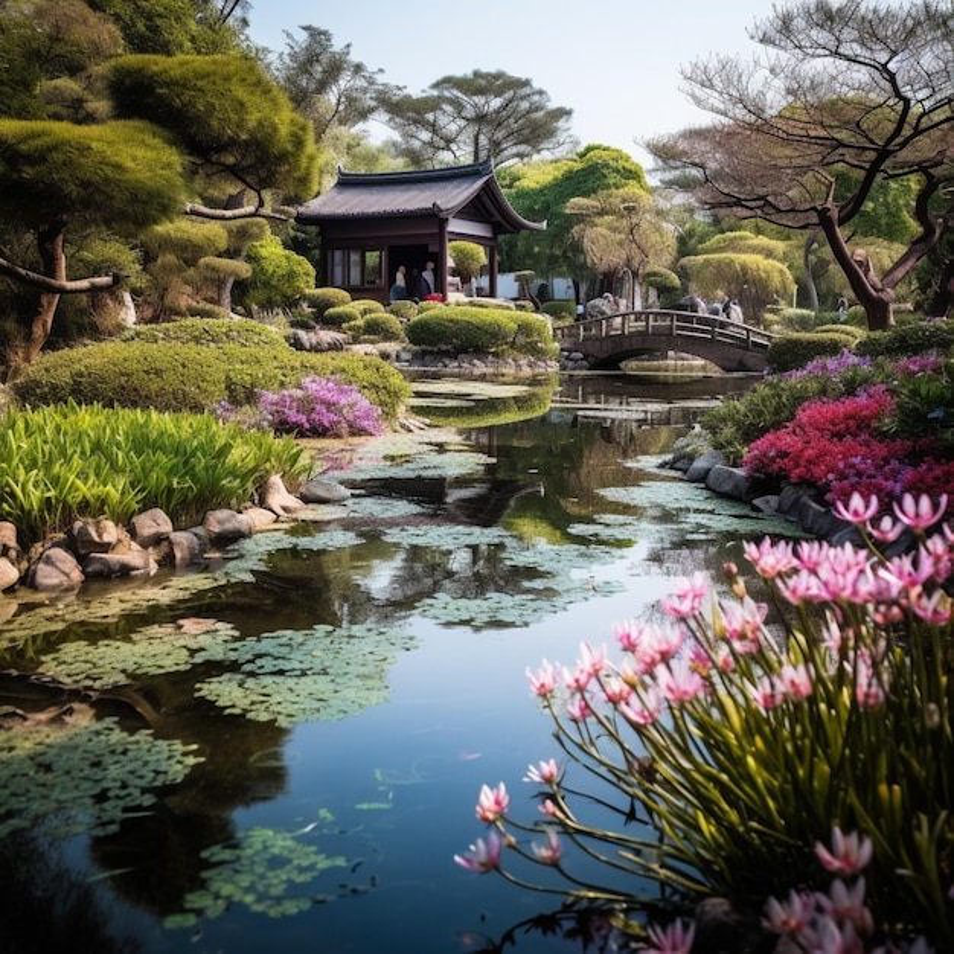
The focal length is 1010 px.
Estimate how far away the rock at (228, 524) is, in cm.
657.8
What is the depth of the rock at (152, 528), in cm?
602.0
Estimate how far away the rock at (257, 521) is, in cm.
714.5
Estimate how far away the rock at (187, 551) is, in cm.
603.5
